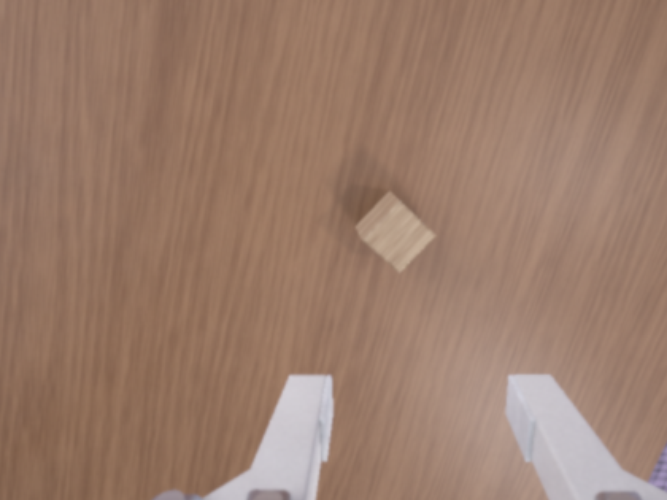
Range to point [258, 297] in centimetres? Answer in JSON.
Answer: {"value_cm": 26.6}
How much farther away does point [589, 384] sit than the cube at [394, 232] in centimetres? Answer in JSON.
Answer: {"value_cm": 7.1}
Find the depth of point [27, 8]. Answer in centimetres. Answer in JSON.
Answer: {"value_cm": 21.5}
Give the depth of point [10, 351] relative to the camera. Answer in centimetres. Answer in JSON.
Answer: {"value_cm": 26.3}
